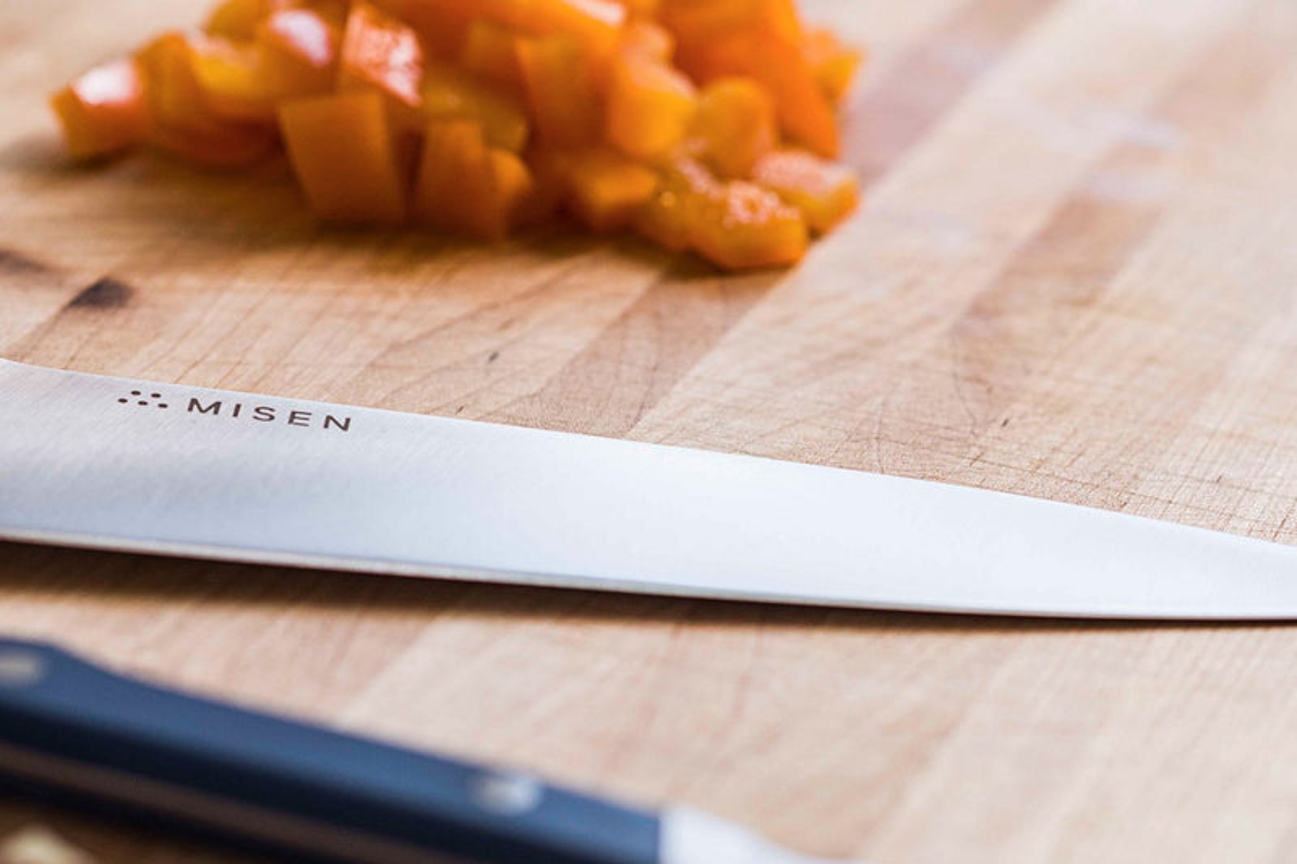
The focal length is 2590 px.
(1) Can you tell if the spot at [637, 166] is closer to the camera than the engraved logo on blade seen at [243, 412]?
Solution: No
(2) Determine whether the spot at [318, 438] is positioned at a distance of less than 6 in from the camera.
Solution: No
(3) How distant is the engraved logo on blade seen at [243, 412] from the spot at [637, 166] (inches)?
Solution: Approx. 4.2 in
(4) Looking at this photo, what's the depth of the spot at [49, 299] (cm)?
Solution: Approx. 41.4 cm
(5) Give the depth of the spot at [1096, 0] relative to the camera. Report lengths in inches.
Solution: Approx. 20.4 in
